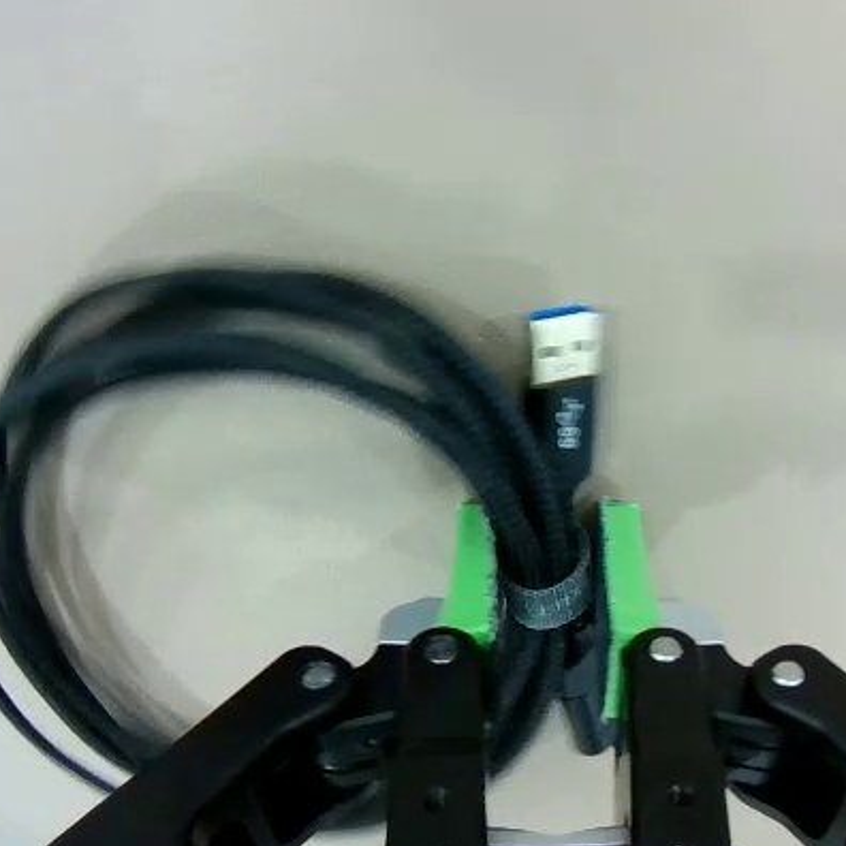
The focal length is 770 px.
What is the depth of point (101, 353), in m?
0.137
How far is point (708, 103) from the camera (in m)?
0.129
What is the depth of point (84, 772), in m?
0.184
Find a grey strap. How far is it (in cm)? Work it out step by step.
Pixel: (552, 605)
Edge pixels: (511, 617), (588, 570)
Apparent span = sqrt((588 - 511)^2 + (617 - 570)^2) = 90 px
Physical span: about 1.7 cm
Distance from the camera = focal length * physical span / apparent span = 770 * 1.7 / 90 = 14.5 cm
